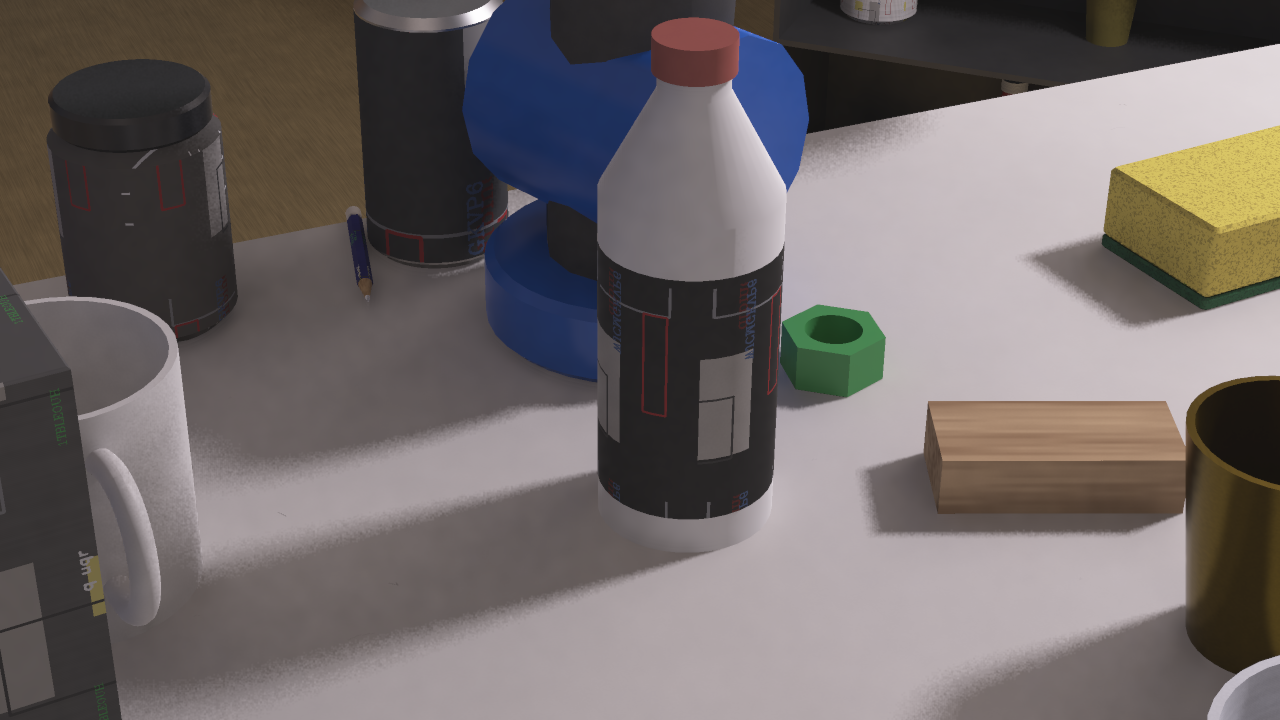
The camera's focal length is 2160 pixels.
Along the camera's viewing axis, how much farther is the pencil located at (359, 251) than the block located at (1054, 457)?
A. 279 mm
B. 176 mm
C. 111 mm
B.
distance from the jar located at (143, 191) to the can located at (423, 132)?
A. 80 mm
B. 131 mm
B.
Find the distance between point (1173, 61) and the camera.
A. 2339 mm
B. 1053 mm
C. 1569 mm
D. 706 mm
A.
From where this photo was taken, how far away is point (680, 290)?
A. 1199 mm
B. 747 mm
B.
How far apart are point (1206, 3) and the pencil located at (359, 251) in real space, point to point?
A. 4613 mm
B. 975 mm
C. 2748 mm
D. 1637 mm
D.
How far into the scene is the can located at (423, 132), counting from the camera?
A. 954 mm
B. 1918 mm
A.
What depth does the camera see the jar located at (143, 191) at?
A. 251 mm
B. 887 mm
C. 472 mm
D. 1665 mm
B.
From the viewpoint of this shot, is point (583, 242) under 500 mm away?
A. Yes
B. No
B.
